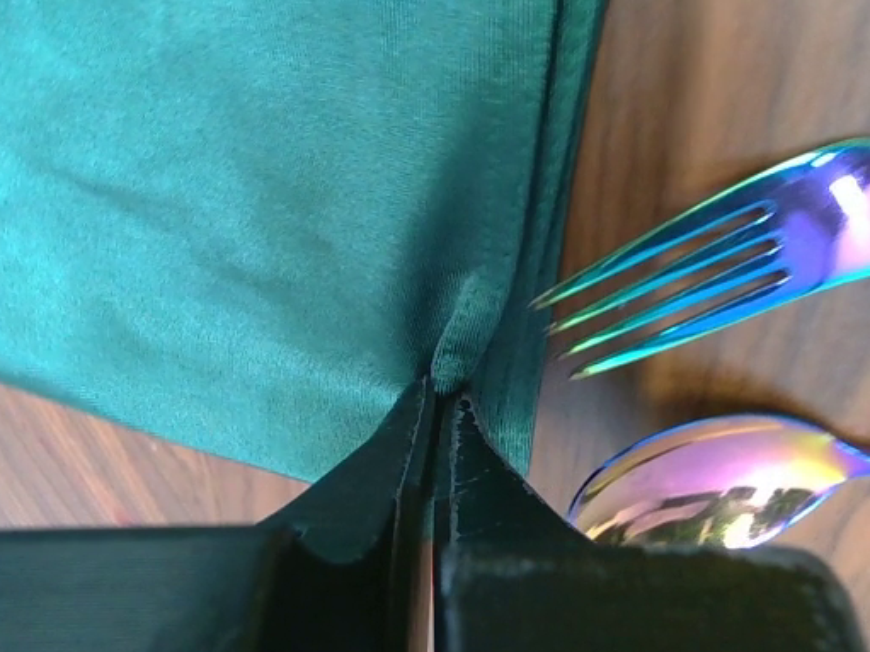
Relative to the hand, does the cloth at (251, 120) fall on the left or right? Left
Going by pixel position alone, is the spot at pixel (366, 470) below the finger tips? Yes
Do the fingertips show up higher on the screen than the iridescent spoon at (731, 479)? Yes
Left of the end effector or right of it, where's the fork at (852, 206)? Right
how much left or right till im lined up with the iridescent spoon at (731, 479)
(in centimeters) 5.7 cm right
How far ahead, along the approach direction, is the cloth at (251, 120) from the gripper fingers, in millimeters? 26 mm
